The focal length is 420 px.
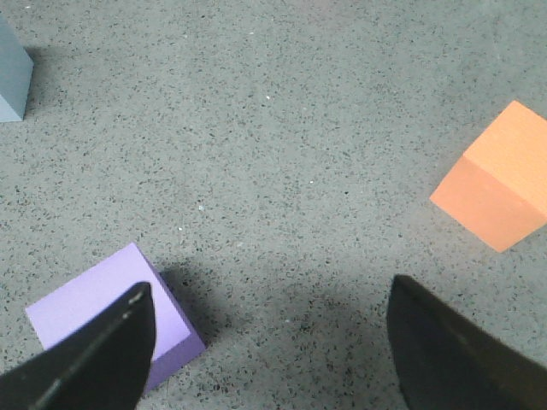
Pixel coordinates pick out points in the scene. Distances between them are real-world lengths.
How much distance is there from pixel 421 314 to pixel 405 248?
208 mm

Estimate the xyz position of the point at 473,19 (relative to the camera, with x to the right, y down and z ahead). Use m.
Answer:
(0.189, -0.163, 0.395)

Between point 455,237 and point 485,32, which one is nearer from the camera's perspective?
point 455,237

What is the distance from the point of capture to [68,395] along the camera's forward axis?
69mm

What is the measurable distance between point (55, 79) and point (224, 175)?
16.9 cm

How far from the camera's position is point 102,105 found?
34.2cm

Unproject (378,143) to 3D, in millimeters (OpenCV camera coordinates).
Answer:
(84, -40, 332)

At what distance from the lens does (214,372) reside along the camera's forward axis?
25.7 cm

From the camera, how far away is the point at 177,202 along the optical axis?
1.002 ft

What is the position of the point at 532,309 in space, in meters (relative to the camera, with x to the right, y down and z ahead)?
(0.171, 0.075, 0.277)

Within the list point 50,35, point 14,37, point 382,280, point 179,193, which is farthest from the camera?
point 50,35

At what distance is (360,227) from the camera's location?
0.985 ft

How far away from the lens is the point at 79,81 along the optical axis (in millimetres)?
352

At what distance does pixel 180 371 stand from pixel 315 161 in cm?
17.3

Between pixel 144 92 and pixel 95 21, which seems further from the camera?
pixel 95 21

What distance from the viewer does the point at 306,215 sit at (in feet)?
0.995

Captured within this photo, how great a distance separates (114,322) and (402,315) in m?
0.068

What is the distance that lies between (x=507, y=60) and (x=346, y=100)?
15.2 cm

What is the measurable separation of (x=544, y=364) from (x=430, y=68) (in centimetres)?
24.1

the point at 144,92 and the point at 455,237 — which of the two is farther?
the point at 144,92

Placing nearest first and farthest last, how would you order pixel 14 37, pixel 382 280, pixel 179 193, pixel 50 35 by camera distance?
pixel 382 280
pixel 179 193
pixel 14 37
pixel 50 35

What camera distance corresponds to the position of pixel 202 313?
0.272 m

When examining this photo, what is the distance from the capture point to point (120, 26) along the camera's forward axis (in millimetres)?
380
